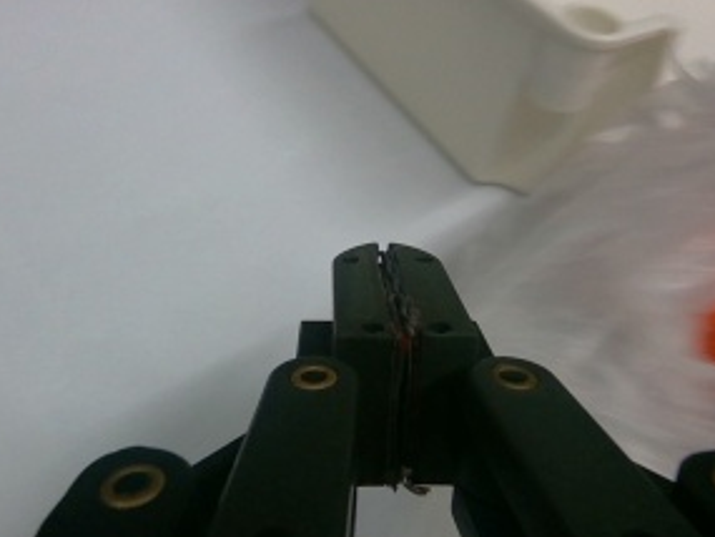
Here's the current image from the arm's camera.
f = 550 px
**Question:** Say the depth of the surface at (513, 121).
A) 18.3 cm
B) 5.7 cm
C) 10.2 cm
D) 3.2 cm
**Answer:** A) 18.3 cm

**Question:** What's the camera's distance to the surface at (149, 124)?
A) 53.0 cm
B) 34.6 cm
C) 14.7 cm
D) 22.6 cm
**Answer:** D) 22.6 cm

**Question:** how far away is the surface at (136, 327) from the camera in this shot
A) 10.8 cm
B) 17.1 cm
C) 6.8 cm
**Answer:** B) 17.1 cm

**Question:** What's the 3D distance the surface at (149, 124) to the surface at (513, 121)?
A) 14.6 cm
B) 9.5 cm
**Answer:** A) 14.6 cm

